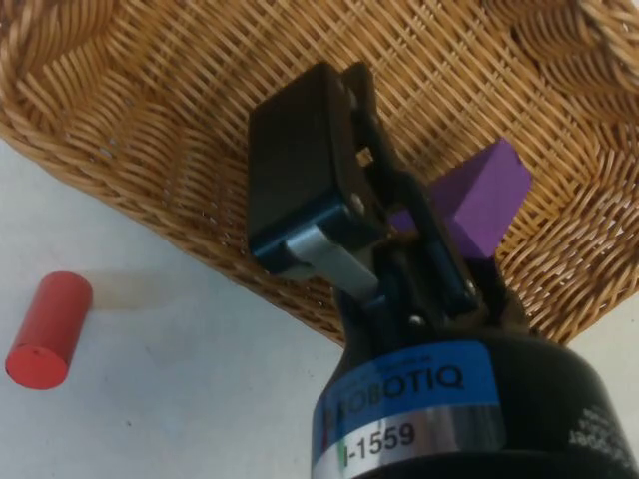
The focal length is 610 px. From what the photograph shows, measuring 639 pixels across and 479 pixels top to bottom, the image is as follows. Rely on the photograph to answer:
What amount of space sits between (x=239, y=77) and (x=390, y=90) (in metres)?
0.07

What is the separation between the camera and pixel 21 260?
0.33m

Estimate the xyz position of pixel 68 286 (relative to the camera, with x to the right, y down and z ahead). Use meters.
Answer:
(-0.135, 0.020, 0.327)

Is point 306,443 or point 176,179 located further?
point 306,443

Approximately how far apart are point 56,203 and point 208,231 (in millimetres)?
104

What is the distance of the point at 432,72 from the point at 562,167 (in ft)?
0.30

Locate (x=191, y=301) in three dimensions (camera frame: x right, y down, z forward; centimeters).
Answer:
(-7.7, 3.0, 35.7)

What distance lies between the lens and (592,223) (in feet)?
1.05

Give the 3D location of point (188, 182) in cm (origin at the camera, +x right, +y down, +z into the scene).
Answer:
(-5.7, -2.9, 25.9)

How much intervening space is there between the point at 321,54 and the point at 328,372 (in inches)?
8.49

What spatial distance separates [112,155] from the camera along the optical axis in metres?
0.24

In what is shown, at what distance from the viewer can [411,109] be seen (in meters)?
0.28

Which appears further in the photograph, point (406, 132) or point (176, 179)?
point (406, 132)

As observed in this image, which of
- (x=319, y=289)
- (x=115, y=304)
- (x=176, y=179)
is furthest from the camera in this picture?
(x=115, y=304)

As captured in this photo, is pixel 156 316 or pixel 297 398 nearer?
pixel 156 316

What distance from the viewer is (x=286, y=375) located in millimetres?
401

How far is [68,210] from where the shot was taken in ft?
1.03

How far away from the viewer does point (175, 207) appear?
0.816 ft

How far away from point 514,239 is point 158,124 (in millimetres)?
197

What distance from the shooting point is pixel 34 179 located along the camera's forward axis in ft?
0.99

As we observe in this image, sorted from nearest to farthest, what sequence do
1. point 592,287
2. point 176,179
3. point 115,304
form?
point 176,179 → point 592,287 → point 115,304

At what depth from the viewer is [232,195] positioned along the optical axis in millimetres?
275
